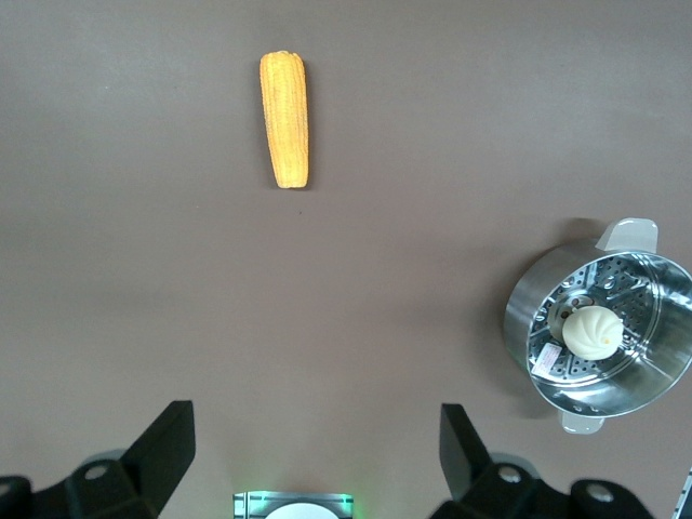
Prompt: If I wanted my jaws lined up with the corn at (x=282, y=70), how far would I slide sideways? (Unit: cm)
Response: Left by 6.0 cm.

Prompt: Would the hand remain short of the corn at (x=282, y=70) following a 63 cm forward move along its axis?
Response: No.

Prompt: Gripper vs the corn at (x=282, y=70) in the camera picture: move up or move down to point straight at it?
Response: Up.

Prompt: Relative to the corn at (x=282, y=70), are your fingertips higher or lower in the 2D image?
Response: Lower.

